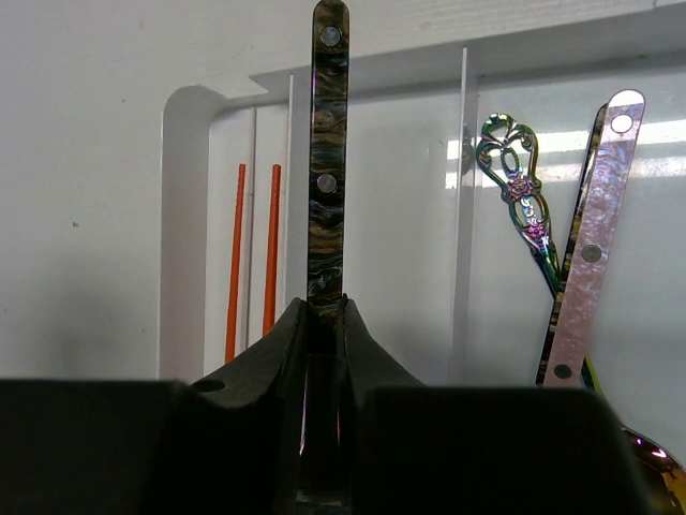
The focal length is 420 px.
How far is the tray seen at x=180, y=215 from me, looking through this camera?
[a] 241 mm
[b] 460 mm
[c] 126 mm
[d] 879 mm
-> a
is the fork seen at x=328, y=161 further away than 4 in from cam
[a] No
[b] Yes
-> b
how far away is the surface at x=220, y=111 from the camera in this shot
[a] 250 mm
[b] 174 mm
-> a
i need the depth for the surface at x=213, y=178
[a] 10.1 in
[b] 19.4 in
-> a
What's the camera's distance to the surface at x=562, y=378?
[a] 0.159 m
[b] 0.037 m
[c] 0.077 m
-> a
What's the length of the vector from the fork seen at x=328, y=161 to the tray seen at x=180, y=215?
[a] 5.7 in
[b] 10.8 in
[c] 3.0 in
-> a
